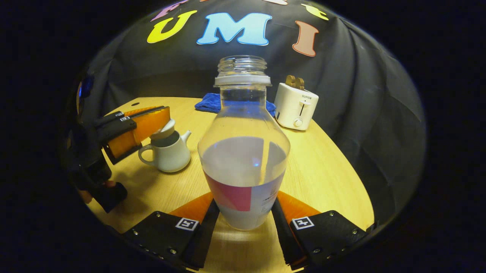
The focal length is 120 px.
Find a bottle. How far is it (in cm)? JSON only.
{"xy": [243, 146], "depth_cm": 6.6}
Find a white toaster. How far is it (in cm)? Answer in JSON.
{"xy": [296, 101], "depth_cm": 34.0}
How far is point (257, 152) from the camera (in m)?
0.067
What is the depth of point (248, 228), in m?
0.117
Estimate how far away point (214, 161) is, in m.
0.069
